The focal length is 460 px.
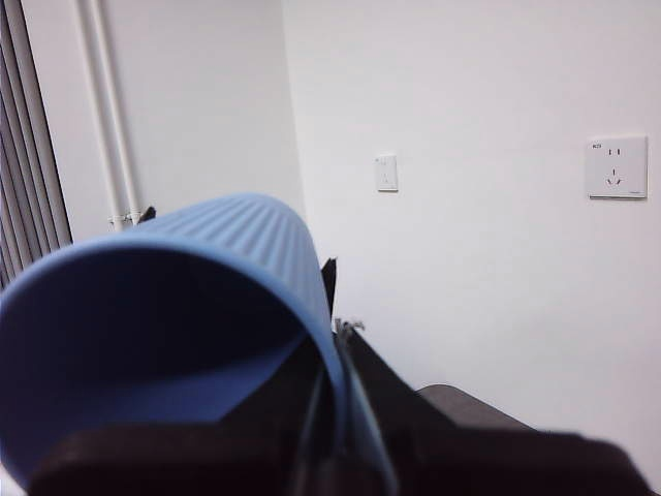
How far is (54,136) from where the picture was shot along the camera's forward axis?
4.143 feet

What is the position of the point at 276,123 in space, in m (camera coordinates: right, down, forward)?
(-0.175, -0.345, 1.307)

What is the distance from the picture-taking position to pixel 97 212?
49.39 inches

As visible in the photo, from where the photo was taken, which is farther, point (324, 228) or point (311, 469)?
point (324, 228)

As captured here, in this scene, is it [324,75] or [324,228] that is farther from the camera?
[324,228]

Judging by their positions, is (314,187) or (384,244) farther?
(314,187)

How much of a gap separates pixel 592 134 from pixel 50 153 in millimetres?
1336

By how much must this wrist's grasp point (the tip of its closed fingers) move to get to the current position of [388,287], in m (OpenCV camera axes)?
(0.124, 0.077, 1.019)

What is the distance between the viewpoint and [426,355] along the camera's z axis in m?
1.101

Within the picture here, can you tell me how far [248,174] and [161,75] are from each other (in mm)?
328

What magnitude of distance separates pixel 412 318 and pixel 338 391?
1034 millimetres

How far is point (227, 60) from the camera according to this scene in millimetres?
1226

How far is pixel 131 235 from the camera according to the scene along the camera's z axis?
9.5 cm

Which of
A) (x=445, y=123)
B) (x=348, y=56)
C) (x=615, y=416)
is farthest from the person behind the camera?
(x=348, y=56)

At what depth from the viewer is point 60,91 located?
1.187 m

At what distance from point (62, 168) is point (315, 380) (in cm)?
142.7

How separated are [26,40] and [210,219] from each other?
1.424 metres

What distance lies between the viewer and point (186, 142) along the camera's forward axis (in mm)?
1255

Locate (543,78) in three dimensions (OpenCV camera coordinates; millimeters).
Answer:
(318, -262, 727)

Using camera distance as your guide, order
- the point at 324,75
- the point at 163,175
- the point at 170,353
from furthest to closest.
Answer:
the point at 163,175, the point at 324,75, the point at 170,353

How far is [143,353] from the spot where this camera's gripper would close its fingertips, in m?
0.067

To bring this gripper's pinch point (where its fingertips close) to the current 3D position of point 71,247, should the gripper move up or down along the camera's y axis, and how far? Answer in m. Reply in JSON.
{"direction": "up", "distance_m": 0.026}

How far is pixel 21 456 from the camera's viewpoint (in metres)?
0.103

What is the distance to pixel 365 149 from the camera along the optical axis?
3.640ft

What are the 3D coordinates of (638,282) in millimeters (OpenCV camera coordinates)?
(430, 52, 672)

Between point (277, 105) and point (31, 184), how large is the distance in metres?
0.736

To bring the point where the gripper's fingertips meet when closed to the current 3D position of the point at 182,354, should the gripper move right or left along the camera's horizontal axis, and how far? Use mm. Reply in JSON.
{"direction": "left", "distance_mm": 55}
